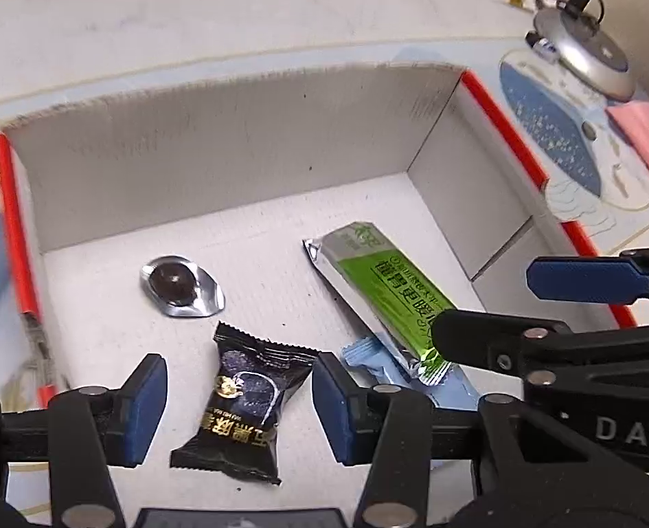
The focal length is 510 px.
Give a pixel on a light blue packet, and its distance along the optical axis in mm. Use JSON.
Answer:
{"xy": [373, 363], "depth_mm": 285}

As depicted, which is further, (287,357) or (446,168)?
(446,168)

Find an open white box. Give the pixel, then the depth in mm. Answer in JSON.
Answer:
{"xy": [233, 143], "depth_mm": 277}

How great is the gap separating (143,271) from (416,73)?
0.203 m

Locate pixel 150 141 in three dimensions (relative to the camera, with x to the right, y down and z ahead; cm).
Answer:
(-8.7, -6.2, 24.5)

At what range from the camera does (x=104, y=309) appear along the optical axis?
0.891ft

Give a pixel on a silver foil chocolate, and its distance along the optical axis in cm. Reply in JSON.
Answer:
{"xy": [181, 284], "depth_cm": 28.5}

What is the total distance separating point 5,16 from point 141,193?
28.0cm

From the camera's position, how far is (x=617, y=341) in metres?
0.117

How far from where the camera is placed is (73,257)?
0.279 metres

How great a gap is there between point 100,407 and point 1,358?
19.5 cm

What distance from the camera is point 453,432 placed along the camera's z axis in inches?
3.77

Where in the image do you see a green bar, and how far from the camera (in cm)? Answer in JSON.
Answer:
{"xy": [384, 294], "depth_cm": 29.2}

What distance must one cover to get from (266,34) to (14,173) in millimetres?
318

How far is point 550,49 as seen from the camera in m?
0.588

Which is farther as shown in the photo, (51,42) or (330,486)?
(51,42)

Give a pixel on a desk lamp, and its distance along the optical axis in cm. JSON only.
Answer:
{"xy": [583, 43], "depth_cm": 59.7}

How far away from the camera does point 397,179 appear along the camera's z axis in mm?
388

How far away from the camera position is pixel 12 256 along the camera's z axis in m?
0.164

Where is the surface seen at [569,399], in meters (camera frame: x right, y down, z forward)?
(0.058, 0.032, 0.108)

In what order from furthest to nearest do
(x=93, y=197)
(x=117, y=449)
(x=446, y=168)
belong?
(x=446, y=168) → (x=93, y=197) → (x=117, y=449)

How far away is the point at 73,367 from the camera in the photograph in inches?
9.85

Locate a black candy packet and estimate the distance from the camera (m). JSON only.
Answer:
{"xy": [243, 404], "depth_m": 0.241}
